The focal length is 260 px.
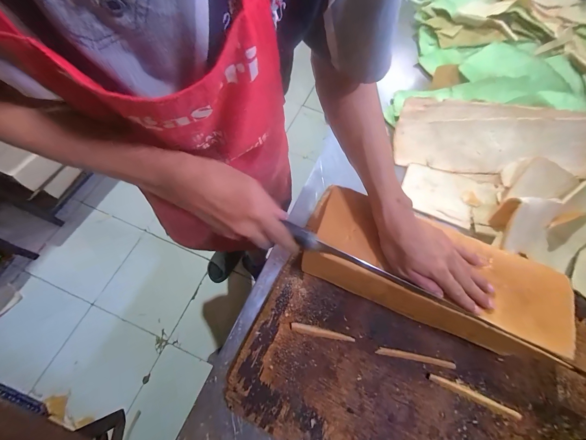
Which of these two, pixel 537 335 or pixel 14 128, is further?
pixel 537 335

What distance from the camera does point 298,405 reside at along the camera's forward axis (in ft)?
1.302

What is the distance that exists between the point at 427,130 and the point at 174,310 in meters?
1.306

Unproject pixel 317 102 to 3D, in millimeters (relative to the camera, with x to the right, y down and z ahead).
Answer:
(156, -732, 1624)

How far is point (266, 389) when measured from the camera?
0.402 m

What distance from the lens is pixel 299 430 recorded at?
384 millimetres

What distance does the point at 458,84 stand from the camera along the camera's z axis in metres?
0.653

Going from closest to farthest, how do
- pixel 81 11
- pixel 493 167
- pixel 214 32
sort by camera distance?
pixel 81 11, pixel 214 32, pixel 493 167

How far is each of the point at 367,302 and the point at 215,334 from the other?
38.57 inches

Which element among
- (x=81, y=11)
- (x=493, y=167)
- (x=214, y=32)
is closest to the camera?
(x=81, y=11)

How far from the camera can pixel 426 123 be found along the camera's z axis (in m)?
0.611

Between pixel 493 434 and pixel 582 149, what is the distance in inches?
22.01

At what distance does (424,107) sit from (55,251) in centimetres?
170.2

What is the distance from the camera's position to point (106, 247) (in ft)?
4.454

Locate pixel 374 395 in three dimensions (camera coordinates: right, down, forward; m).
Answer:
(0.129, 0.277, 0.412)

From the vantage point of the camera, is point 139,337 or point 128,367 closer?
point 128,367

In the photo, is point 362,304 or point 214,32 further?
point 362,304

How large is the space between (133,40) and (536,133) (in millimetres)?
717

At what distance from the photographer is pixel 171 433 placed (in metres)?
1.100

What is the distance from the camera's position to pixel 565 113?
516mm

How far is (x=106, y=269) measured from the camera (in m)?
1.287

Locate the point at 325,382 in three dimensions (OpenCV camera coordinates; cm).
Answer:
(5.1, 25.7, 41.2)

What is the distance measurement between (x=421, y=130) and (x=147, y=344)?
64.87 inches
